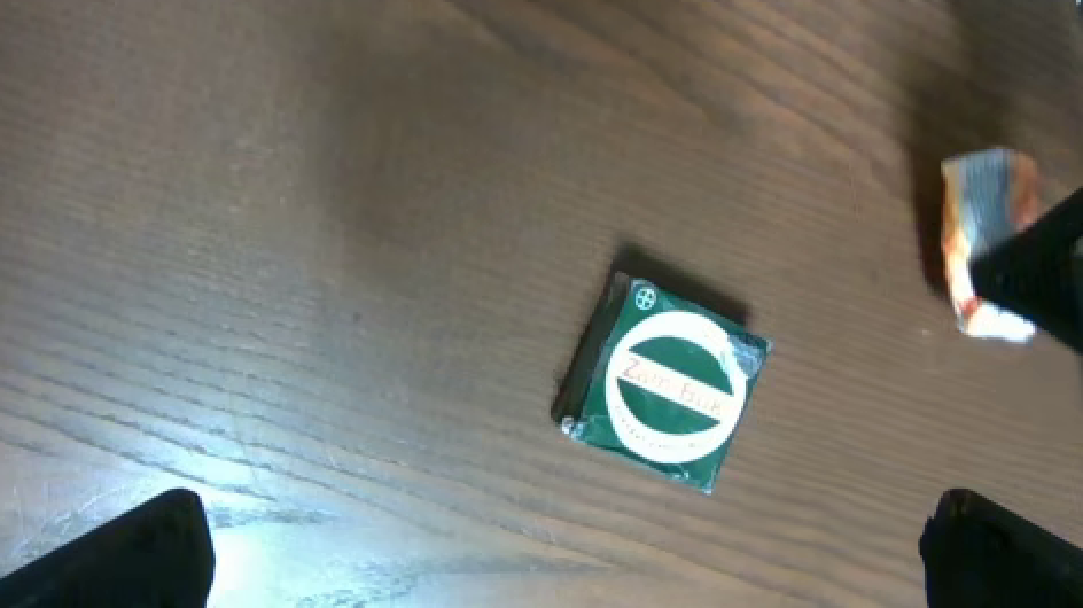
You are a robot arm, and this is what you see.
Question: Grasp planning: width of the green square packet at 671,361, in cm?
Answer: 6.5 centimetres.

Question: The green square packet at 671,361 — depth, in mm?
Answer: 270 millimetres.

